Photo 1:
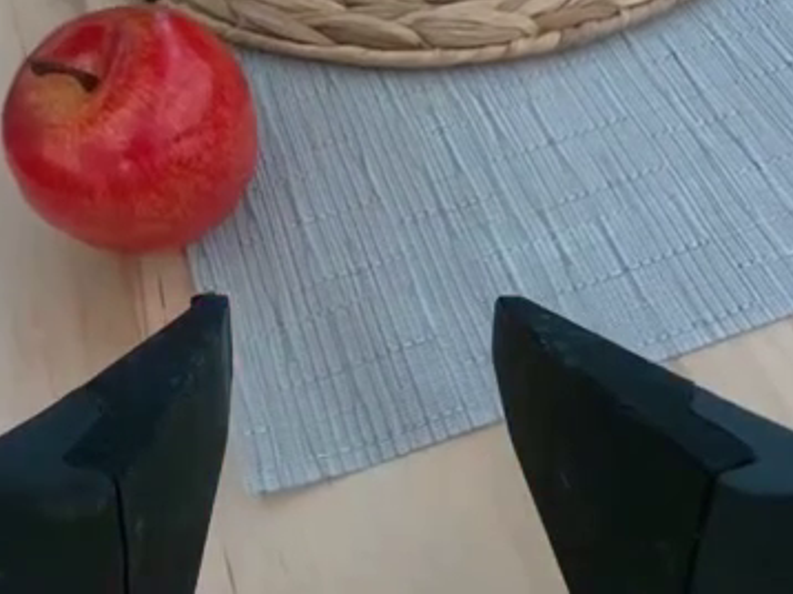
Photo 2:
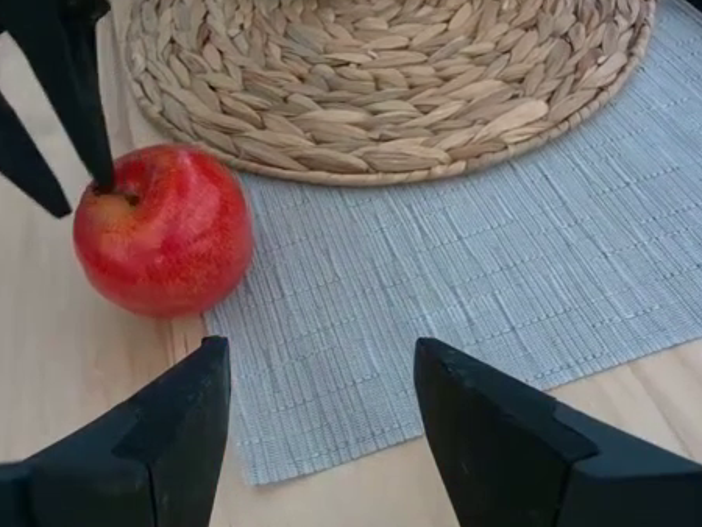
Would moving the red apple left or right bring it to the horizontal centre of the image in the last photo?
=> right
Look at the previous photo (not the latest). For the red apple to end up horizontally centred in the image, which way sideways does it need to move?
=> right
